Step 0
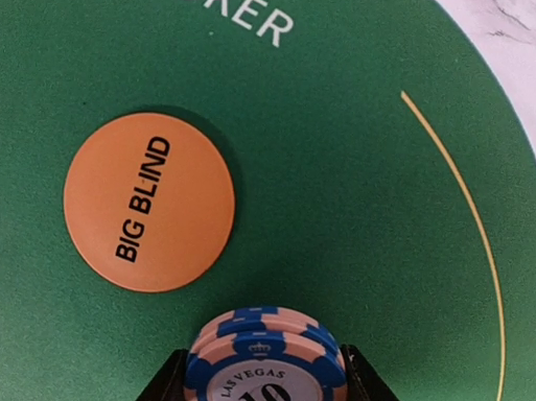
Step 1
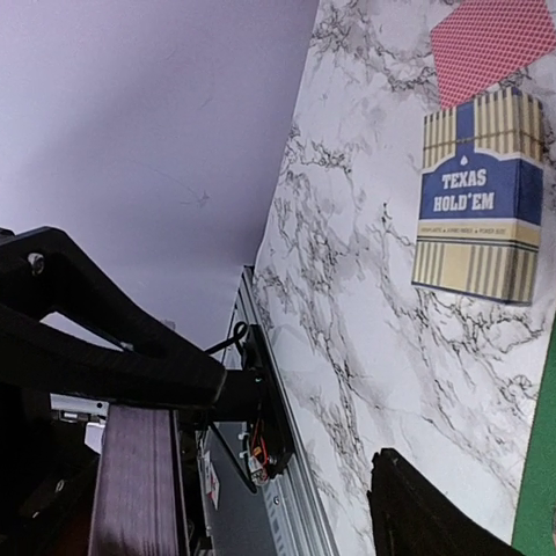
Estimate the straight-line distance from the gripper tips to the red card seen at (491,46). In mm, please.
Close to 218 millimeters.
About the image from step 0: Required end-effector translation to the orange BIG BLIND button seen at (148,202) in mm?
Roughly 31 millimeters left, 42 millimeters up and 21 millimeters forward.
